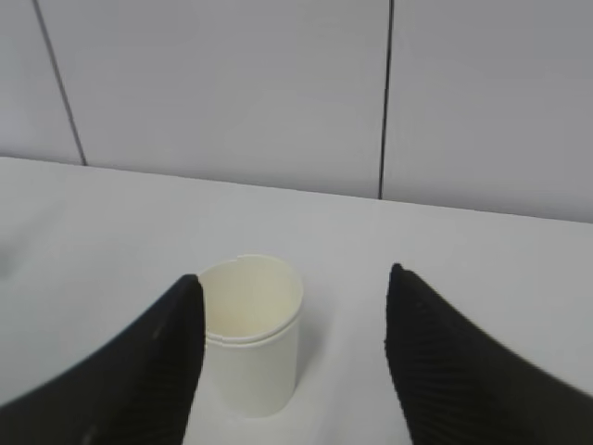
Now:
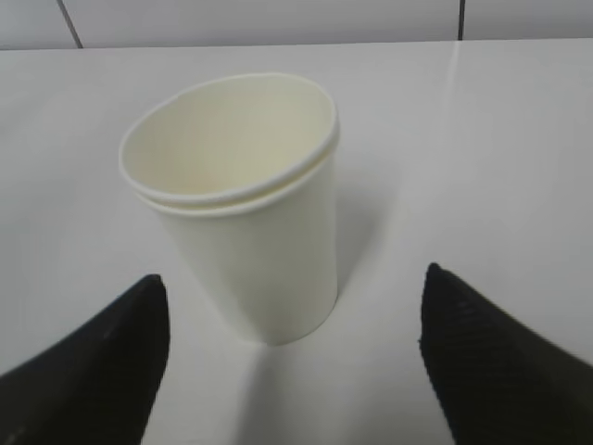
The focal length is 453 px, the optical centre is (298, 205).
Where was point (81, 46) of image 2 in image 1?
[85, 163]
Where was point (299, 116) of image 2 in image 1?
[280, 281]
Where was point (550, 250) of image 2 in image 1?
hidden
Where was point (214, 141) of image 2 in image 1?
[227, 291]
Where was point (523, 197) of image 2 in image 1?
hidden
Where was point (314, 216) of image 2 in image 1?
[288, 346]
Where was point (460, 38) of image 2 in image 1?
[379, 197]
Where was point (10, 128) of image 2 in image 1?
[34, 236]
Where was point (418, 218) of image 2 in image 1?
[345, 337]
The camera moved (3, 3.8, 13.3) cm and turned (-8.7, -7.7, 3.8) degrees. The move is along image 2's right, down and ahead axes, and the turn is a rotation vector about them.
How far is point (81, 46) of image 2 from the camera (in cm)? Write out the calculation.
Same point in image 1: (85, 163)
Lens distortion: small
With the camera's turn undone = (85, 163) rotated by (8.7, 7.7, -3.8) degrees = (147, 108)
Disparity in x = 147 - 81 = 66 px
Pixels from centre = 147 - 298 = -151 px
Depth = (focal length * move right - pixels from centre * move ahead) / disparity = (453 * 3 - (-151) * 13.3) / 66 = (1359 - (-2008.3)) / 66 = 3367.3 / 66 = 51.0 cm
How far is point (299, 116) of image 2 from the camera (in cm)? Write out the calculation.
Same point in image 1: (280, 281)
Lens distortion: small
With the camera's turn undone = (280, 281) rotated by (8.7, 7.7, -3.8) degrees = (344, 211)
Disparity in y = 211 - 116 = 95 px
Pixels from centre = 211 - 205 = 6 px
Depth = (focal length * move down - pixels from centre * move ahead) / disparity = (453 * 3.8 - 6 * 13.3) / 95 = (1721.4 - 79.8) / 95 = 1641.6 / 95 = 17.3 cm
